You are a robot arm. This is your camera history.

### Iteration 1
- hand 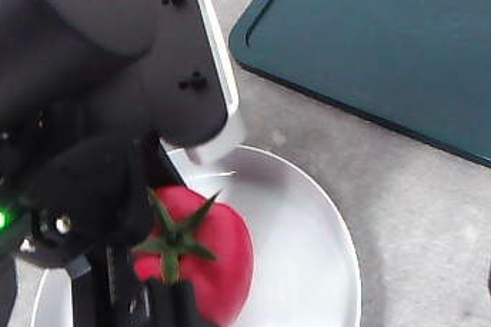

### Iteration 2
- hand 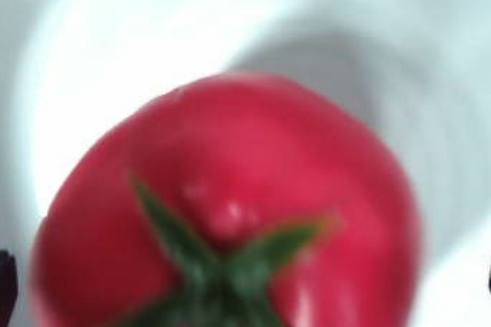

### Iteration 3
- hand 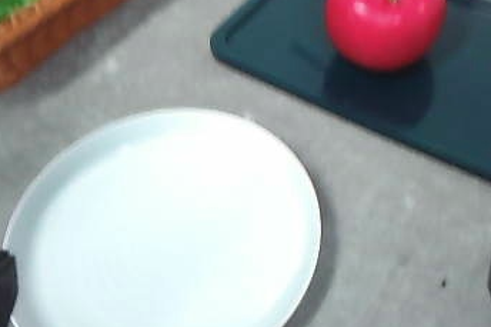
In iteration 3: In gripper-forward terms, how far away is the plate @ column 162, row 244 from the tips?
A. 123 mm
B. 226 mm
B
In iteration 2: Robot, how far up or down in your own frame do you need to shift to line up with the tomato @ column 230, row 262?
8 mm up.
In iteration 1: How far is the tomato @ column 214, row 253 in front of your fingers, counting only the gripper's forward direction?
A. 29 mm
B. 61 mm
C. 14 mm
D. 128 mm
D
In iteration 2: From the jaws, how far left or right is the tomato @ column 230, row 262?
5 mm left.
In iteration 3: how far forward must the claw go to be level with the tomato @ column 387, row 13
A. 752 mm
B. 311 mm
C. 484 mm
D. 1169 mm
B
